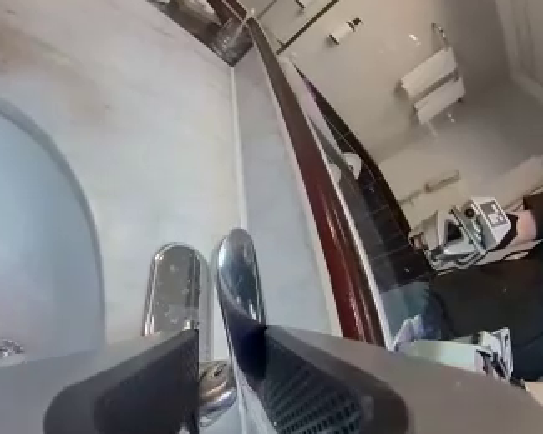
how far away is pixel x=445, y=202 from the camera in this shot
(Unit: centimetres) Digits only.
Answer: 146.4
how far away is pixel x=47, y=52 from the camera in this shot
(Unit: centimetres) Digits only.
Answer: 19.4
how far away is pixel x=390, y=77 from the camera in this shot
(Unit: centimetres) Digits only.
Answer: 129.2
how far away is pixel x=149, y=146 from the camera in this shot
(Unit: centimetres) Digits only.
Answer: 27.1
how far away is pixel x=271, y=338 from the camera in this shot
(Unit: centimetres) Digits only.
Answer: 10.0
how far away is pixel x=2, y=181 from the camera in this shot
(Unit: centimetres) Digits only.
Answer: 12.8
